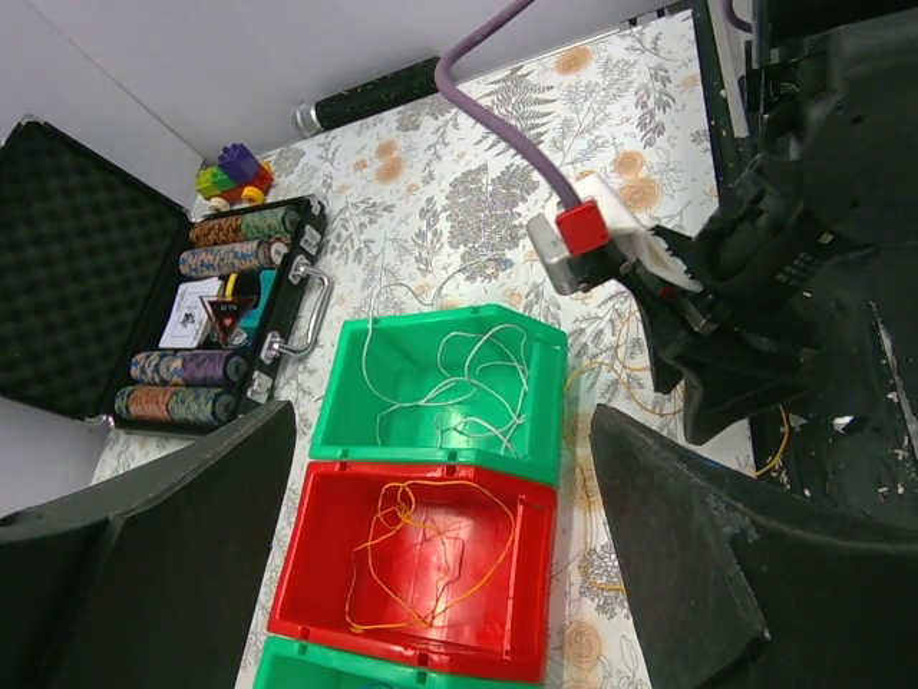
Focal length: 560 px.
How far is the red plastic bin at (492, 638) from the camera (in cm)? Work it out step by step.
Actual size ≈ 18.1 cm
Opposite edges: (292, 534), (548, 588)
Size in pixels = √((548 - 292)² + (588 - 534)²) = 262 px
Distance = focal length × actual size / size in pixels = 560 × 18.1 / 262 = 38.7 cm
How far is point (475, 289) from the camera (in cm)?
53.4
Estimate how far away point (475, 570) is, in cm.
41.3
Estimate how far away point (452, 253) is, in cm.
56.8
